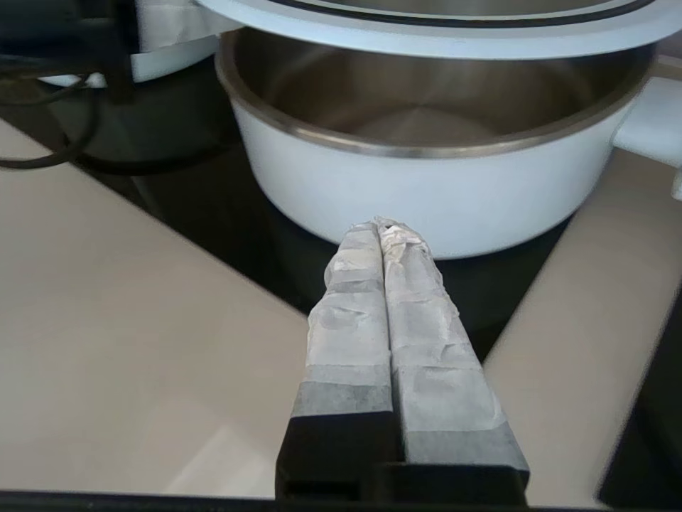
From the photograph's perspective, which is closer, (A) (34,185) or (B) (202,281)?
(B) (202,281)

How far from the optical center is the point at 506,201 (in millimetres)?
293

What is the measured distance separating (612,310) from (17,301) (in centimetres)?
43.3

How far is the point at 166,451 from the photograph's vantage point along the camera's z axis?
0.892 feet

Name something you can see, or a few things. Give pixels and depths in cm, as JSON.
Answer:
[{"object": "lid", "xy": [455, 35], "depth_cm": 21.7}]

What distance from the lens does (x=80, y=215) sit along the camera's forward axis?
41.2 centimetres

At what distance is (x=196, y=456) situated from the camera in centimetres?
26.8

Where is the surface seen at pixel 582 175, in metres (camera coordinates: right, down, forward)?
(0.163, -0.054, 0.305)

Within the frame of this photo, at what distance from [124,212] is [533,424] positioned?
1.198 feet

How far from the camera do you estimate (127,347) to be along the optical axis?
1.047ft

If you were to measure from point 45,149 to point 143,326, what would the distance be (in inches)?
11.17

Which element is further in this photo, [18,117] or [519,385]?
[18,117]

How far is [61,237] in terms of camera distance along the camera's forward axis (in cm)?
39.7

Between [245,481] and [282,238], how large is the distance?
18.0cm

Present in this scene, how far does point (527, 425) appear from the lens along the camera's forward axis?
25.6cm

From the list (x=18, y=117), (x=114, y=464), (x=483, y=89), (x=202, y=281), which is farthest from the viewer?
(x=18, y=117)

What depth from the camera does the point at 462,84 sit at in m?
0.446

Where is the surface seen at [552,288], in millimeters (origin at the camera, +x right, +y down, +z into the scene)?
(146, 22, 313)
